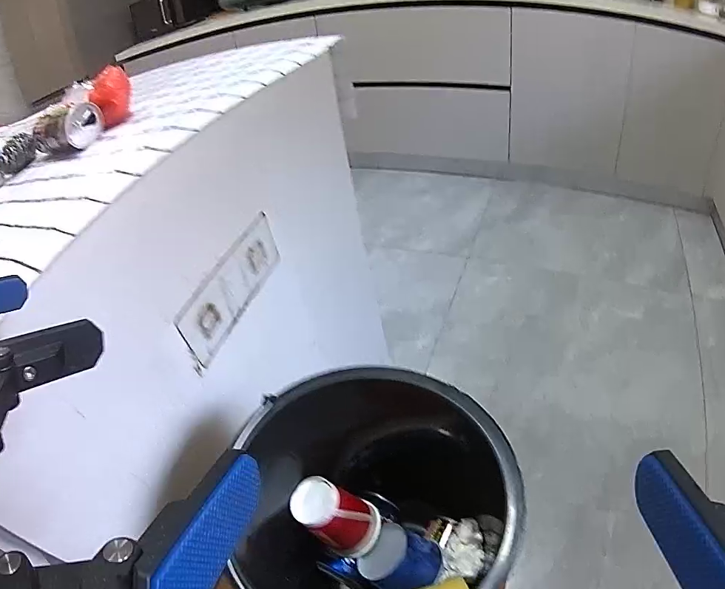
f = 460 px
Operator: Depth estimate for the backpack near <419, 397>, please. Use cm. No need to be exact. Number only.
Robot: not in frame
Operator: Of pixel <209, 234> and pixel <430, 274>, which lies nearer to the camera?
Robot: pixel <209, 234>
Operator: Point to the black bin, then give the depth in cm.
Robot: <381, 404>, 41 centimeters
